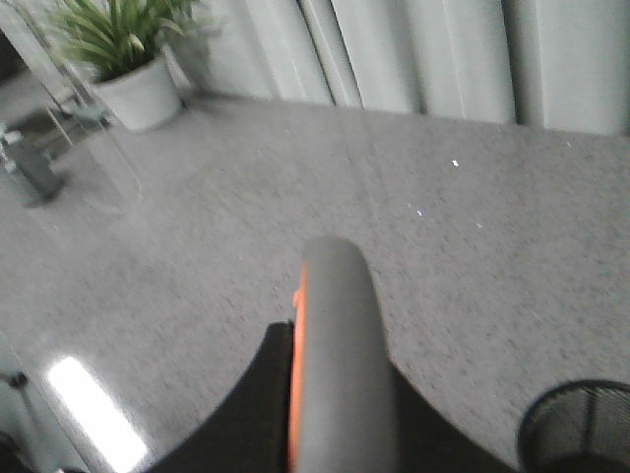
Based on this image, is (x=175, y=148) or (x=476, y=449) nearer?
(x=476, y=449)

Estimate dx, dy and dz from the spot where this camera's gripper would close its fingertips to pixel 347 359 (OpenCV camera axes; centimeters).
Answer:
(0.3, -1.5, -5.4)

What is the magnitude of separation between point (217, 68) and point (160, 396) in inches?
30.26

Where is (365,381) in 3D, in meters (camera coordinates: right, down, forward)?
(0.006, 0.020, 0.062)

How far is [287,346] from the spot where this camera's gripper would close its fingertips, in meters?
0.02

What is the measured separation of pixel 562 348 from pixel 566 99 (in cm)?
34.0

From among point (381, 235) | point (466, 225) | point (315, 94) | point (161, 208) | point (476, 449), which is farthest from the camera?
point (315, 94)

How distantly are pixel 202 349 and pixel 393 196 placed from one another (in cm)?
29.8

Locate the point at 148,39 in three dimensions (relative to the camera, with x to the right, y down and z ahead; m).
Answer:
(-0.351, -0.383, 0.999)

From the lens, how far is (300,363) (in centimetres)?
6.7

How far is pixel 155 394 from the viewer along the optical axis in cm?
50.4

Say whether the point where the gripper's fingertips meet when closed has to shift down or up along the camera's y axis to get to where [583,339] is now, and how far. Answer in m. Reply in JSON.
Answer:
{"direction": "down", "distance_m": 0.060}

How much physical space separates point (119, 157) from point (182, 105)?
0.20 m

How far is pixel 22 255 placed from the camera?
85.3 centimetres

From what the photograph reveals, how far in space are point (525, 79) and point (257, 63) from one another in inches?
20.74

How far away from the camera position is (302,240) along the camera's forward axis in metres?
0.62

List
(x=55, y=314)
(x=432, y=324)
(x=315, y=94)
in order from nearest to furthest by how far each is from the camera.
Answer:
(x=432, y=324), (x=55, y=314), (x=315, y=94)

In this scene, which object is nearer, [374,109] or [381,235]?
[381,235]

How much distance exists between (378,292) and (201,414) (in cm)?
21.2

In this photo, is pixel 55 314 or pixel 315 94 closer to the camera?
pixel 55 314

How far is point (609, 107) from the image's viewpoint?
1.888 feet

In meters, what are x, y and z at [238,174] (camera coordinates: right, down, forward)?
(-0.135, -0.086, 0.812)

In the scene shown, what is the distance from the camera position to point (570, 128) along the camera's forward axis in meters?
0.62

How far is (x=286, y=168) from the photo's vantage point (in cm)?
77.0

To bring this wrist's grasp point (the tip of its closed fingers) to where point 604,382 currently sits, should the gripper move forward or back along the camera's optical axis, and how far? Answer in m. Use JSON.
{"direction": "forward", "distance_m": 0.157}

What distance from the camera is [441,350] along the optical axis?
0.43 m

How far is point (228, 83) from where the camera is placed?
107.4cm
